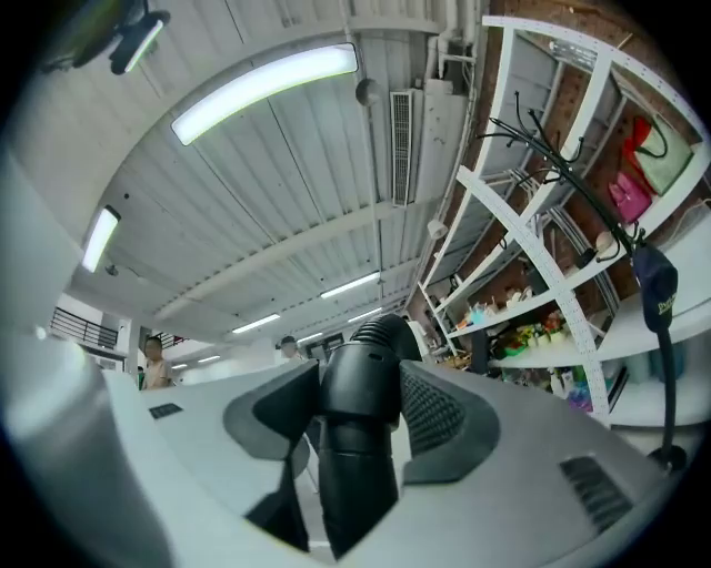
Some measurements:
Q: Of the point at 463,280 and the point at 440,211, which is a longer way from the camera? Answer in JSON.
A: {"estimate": "point at 440,211"}
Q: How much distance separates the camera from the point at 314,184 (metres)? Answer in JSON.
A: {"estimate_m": 1.76}
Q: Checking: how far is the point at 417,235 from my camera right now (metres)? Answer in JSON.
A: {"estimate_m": 3.36}
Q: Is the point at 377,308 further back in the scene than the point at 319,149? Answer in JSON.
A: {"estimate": true}
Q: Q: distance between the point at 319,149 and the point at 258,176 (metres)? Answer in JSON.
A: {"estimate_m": 0.69}
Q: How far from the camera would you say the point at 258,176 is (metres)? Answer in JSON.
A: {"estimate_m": 1.43}
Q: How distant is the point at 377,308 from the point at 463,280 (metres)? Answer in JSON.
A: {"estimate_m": 4.14}
